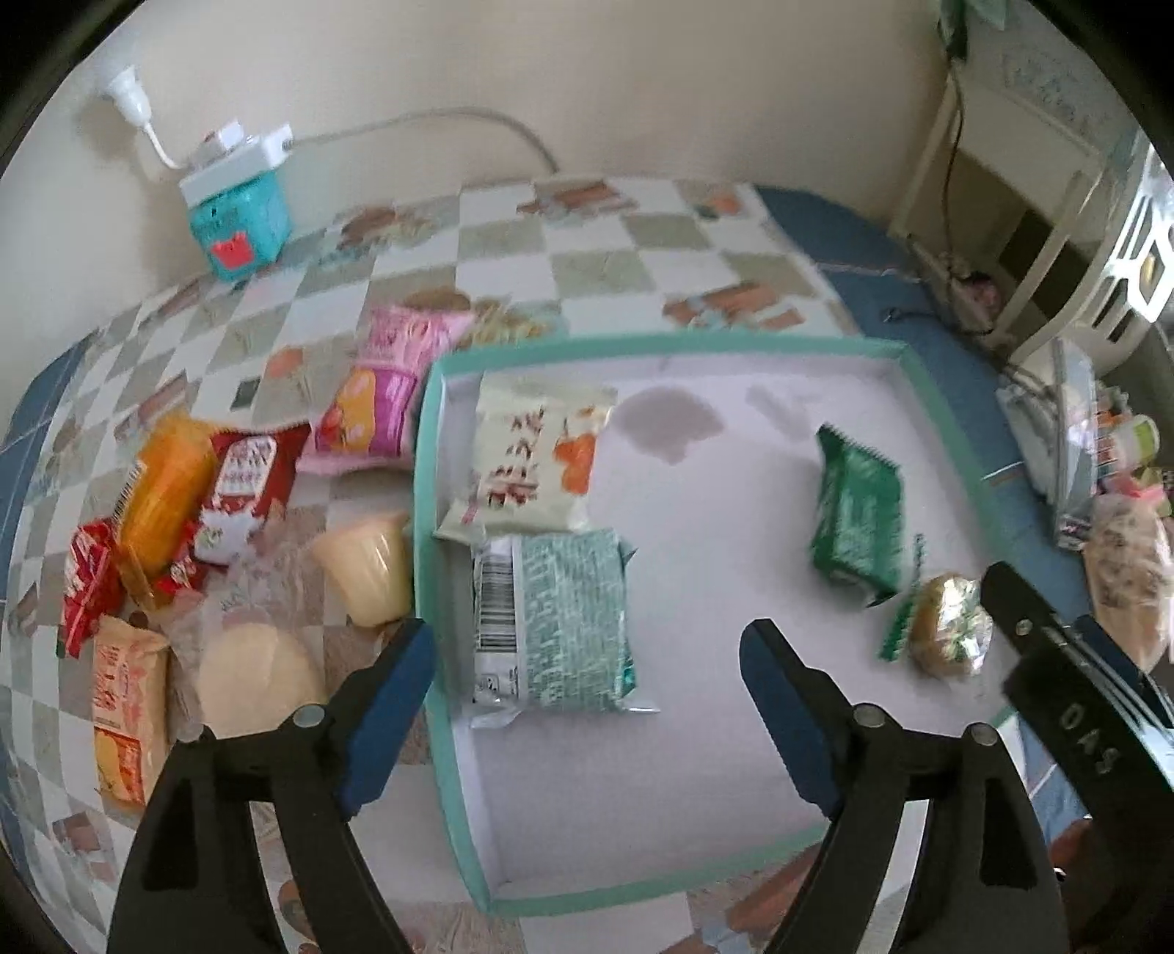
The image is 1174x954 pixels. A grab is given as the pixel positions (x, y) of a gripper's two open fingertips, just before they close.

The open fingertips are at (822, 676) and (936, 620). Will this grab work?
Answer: No

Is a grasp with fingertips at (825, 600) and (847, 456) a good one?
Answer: Yes

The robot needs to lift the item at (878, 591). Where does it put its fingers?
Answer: [[775, 568], [905, 581]]

